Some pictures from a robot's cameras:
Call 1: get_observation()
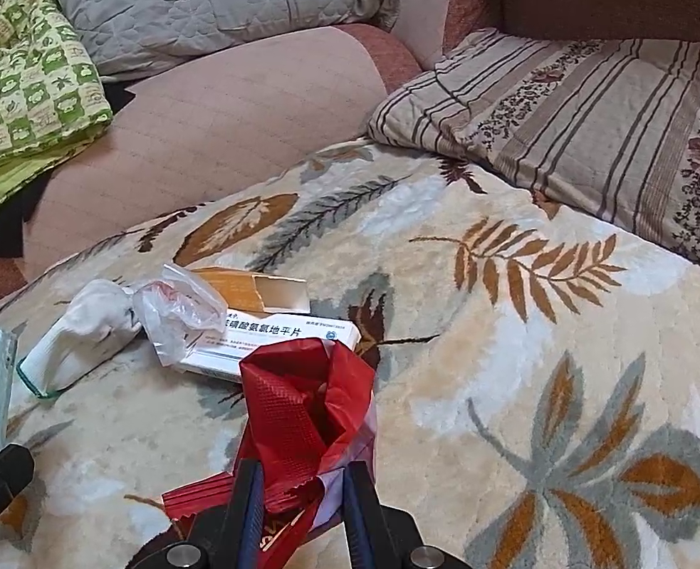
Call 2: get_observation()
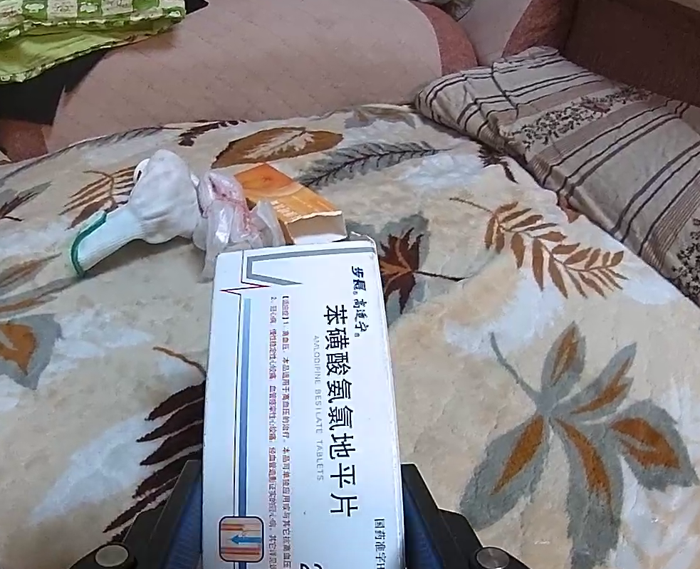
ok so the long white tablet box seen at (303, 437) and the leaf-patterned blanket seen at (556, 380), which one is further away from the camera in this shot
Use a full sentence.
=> Out of the long white tablet box seen at (303, 437) and the leaf-patterned blanket seen at (556, 380), the one further from the camera is the leaf-patterned blanket.
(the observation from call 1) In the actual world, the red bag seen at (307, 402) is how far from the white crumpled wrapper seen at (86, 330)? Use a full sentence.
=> The red bag seen at (307, 402) and the white crumpled wrapper seen at (86, 330) are 22.1 cm apart.
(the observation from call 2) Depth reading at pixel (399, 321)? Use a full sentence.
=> From the lens, pixel (399, 321) is about 24.3 cm away.
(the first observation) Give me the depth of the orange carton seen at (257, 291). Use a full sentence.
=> From where the picture was taken, the orange carton seen at (257, 291) is about 26.3 cm away.
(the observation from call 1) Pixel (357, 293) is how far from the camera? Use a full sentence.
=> The estimated depth of pixel (357, 293) from the camera is 30.8 cm.
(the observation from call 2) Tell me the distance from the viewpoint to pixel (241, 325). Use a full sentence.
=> Pixel (241, 325) sits 11.6 cm from the camera.
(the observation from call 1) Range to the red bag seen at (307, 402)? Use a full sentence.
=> Measured from the camera, the red bag seen at (307, 402) is 10.5 cm away.
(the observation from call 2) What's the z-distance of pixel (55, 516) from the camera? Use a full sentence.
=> Pixel (55, 516) lies at roughly 12.4 cm from the camera.
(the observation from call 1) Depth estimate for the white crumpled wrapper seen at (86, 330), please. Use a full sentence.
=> The z-distance from the camera to the white crumpled wrapper seen at (86, 330) is 25.2 cm.
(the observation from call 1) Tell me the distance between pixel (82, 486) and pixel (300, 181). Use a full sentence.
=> The segment joining pixel (82, 486) and pixel (300, 181) has a length of 42.7 cm.
